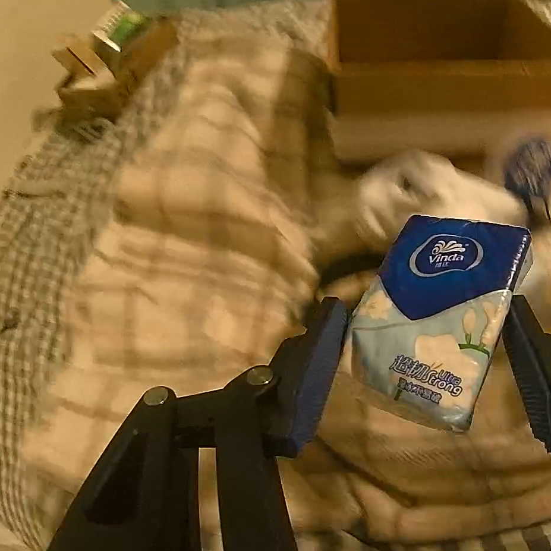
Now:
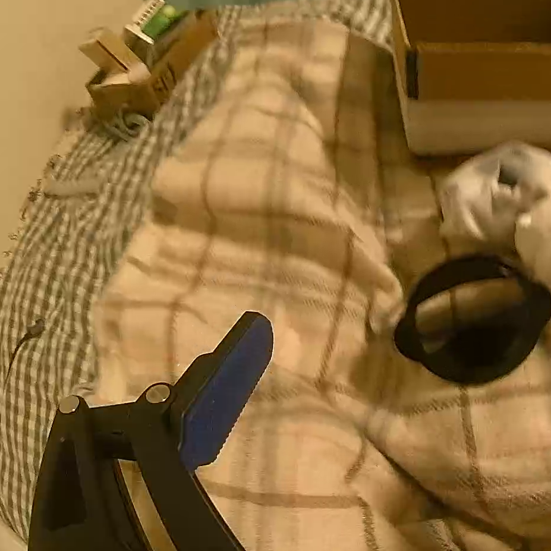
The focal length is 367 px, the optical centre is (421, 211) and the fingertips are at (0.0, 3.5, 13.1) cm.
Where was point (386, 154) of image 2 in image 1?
[317, 160]
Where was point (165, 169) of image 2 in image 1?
[126, 174]
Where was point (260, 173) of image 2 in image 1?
[205, 179]
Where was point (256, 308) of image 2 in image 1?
[199, 294]
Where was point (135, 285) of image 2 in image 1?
[102, 274]
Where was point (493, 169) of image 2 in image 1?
[395, 177]
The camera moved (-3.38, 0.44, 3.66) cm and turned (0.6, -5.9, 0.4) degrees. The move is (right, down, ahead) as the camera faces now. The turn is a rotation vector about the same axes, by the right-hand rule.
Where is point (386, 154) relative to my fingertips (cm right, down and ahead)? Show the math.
Same point in image 1: (317, 160)
Lens distortion: too large to triangulate
Depth ≈ 30.0 cm
Right of the camera = (x − centre x) × depth / focal length = (386 − 421) × 30.0 / 367 = -2.9 cm
Down from the camera = (y − centre y) × depth / focal length = (154 − 211) × 30.0 / 367 = -4.7 cm
From the fingertips = (right, down, depth) − fingertips = (-2.9, -4.7, 30.0) − (0.0, 3.5, 13.1) = (-2.9, -8.2, 16.9) cm
Is that point where the fingertips would close? no
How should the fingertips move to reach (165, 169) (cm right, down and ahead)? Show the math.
Same point in image 1: (126, 174)
Lens distortion: too large to triangulate
Depth ≈ 20.1 cm
Right of the camera ≈ -17.2 cm
Down from the camera ≈ -2.9 cm
From the fingertips = (right, down, depth) − fingertips = (-17.2, -2.9, 20.1) − (0.0, 3.5, 13.1) = (-17.2, -6.4, 7.0) cm
Is that point where the fingertips would close? no
